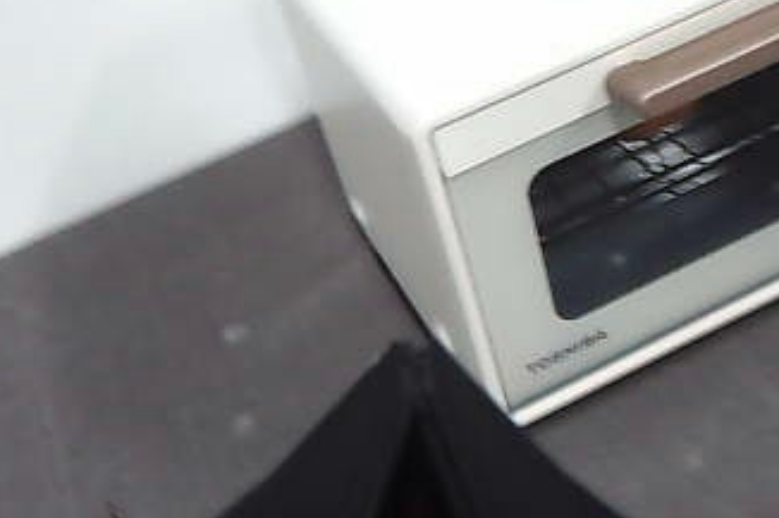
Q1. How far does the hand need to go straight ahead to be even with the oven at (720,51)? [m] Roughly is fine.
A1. 0.30 m

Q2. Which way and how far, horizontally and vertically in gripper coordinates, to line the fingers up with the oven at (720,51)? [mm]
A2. 116 mm right and 35 mm down

